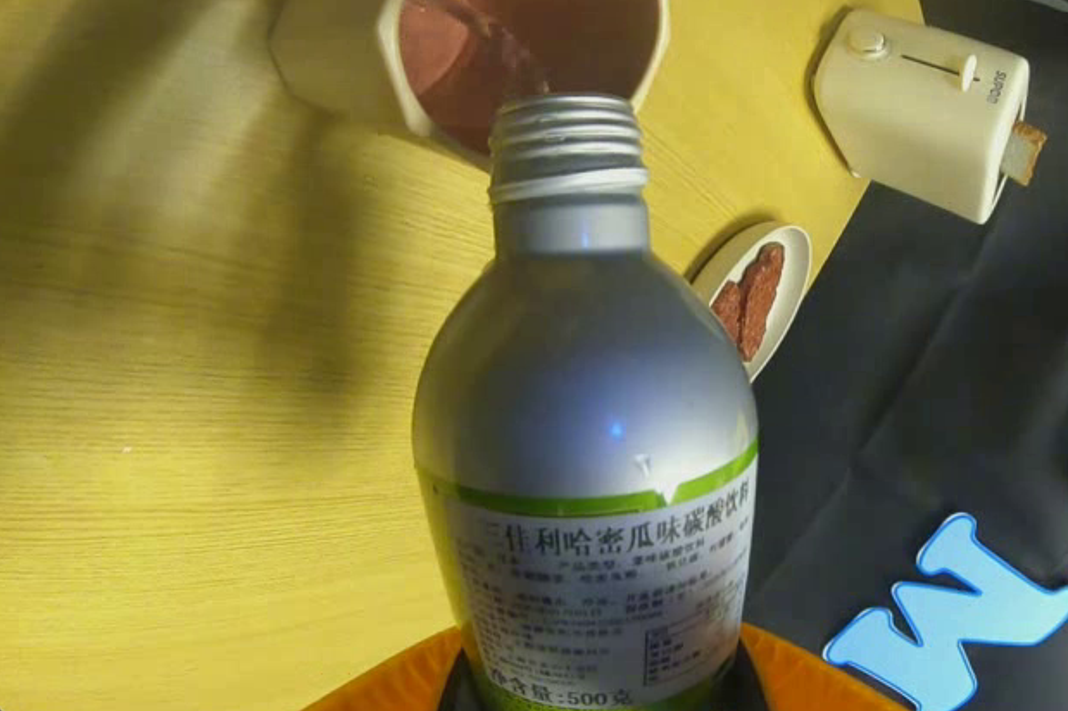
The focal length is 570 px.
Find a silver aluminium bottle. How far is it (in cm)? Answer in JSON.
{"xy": [587, 454], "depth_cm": 7.8}
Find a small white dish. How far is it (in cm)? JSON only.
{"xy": [791, 273], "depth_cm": 52.8}
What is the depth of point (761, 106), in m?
0.361
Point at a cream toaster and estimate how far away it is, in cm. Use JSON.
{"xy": [920, 111], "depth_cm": 30.3}
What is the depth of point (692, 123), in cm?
32.5
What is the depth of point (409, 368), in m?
0.294
